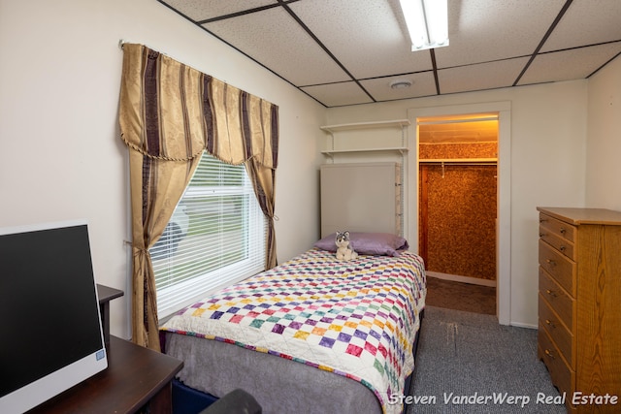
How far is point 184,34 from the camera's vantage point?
186 cm

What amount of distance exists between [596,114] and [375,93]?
6.32ft

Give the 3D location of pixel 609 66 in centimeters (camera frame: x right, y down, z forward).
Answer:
(237, -112, 249)

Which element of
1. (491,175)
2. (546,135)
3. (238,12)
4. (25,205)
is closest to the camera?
(25,205)

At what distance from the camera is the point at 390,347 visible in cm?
147

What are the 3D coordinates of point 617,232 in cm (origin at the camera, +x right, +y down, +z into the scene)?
(178, 15, 182)

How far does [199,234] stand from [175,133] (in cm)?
70

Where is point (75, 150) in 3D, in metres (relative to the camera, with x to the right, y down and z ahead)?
(-1.01, -0.24, 1.35)

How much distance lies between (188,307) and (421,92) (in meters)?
2.98

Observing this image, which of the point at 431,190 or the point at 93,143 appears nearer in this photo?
the point at 93,143

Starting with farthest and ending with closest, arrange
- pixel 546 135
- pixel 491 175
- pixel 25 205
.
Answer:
pixel 491 175, pixel 546 135, pixel 25 205

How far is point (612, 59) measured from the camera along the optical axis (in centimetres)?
244

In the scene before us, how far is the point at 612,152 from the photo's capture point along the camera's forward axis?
245 cm

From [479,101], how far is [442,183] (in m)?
2.28

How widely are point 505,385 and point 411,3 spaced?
101 inches

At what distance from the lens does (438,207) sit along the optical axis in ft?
17.7

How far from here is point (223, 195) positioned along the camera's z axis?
2.30 meters

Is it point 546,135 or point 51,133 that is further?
point 546,135

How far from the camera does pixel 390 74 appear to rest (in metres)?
2.76

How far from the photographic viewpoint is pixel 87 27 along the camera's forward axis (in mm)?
1385

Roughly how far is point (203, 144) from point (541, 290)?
2810 mm

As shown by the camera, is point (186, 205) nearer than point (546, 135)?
Yes

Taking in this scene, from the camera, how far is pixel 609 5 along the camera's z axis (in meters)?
1.68
